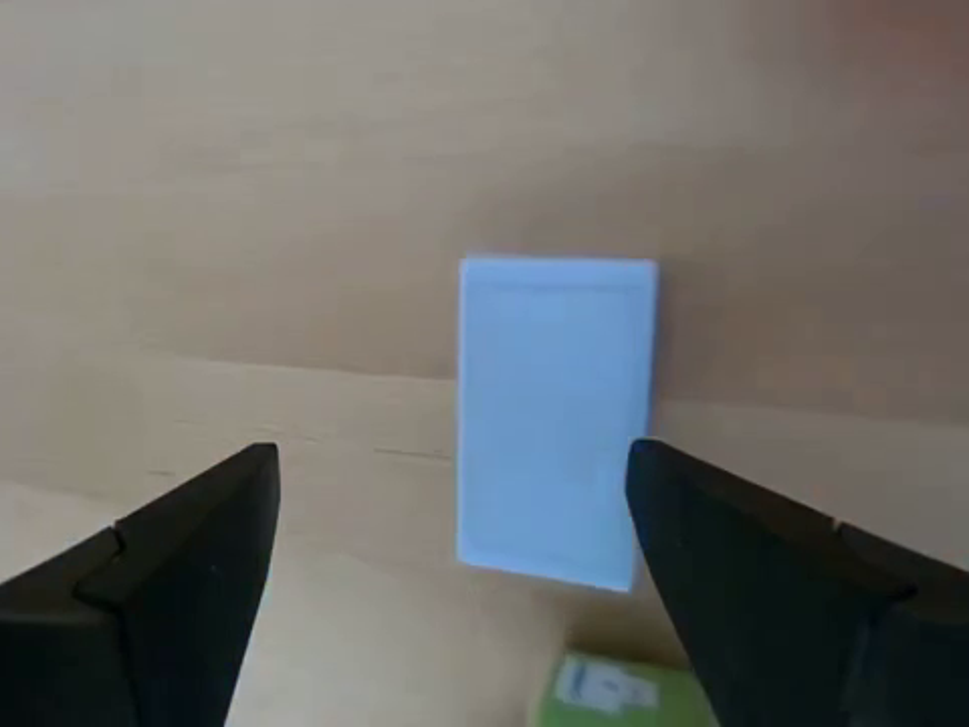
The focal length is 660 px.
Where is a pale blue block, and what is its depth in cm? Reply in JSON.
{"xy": [556, 314], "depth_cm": 11.4}
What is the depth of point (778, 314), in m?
0.114
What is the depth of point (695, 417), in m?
0.123
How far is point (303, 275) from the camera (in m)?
0.151
